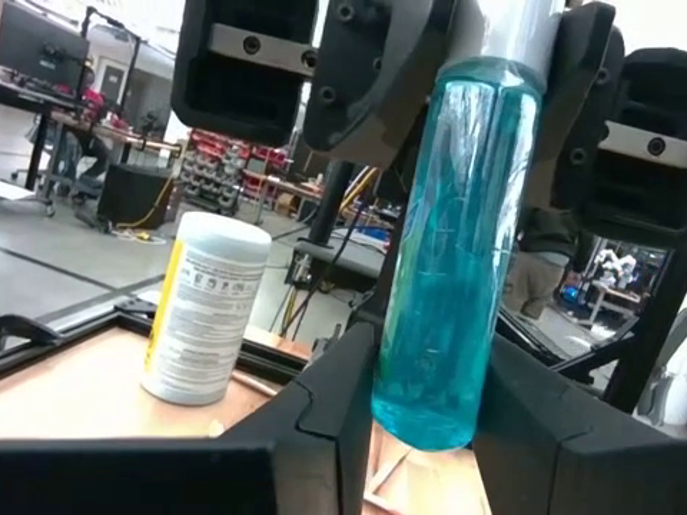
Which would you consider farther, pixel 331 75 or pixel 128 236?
pixel 128 236

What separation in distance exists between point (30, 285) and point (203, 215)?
99.24 inches

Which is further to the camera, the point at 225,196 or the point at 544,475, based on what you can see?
the point at 225,196

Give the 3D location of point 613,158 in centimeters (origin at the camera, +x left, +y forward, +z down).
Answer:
(-9.5, 15.6, -3.5)

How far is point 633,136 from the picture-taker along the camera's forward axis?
15.3 centimetres

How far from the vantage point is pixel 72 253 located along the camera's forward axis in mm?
3148

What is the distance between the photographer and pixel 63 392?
0.49m

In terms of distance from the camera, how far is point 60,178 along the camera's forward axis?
3.71 meters

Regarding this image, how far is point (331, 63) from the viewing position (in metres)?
0.14

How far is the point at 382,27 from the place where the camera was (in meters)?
0.14

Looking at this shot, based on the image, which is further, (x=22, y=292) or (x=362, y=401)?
(x=22, y=292)

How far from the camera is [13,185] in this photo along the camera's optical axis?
372.7cm

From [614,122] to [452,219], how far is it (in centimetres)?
11.3

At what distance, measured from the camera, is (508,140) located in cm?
8.4

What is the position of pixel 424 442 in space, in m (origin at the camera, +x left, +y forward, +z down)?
(-0.015, 0.084, 0.034)

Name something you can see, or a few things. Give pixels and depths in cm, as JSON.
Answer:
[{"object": "printed label", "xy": [209, 292], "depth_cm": 51.6}]

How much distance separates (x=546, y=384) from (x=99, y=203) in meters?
4.07

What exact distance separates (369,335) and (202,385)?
0.48m
